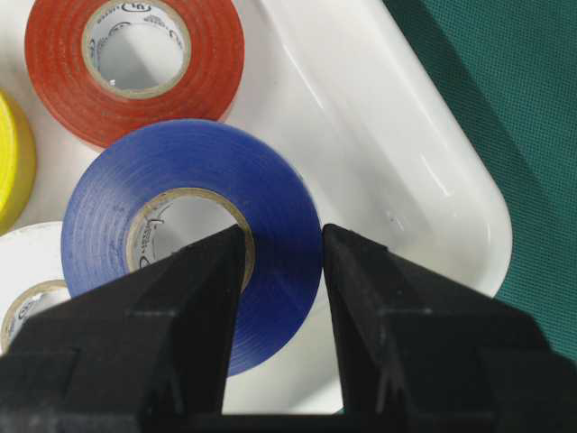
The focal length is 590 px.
Calculate the distance from the point at (533, 95) to the blue roll seen at (118, 199). Give it in mm. Use a full sentence.
In the real scene, the point at (533, 95) and the blue roll seen at (118, 199) are separated by 181 mm, point to point.

How far off is the blue roll seen at (118, 199) from whoever took this picture? Give it in mm. Use a full sentence.
The camera sees the blue roll seen at (118, 199) at a depth of 144 mm.

Does the point at (120, 401) appear closer to the camera than the point at (172, 178) in this picture? Yes or no?
yes

please estimate depth for the point at (533, 95)
Give it in mm. Use a full sentence.
The distance between the lens and the point at (533, 95) is 243 mm.

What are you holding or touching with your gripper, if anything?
A blue roll of tape.

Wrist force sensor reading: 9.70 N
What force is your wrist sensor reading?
My wrist force sensor reads 9.70 N.

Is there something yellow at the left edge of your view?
Yes, there is a yellow object partly visible at the left edge.

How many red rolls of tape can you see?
I can see one red roll of tape.

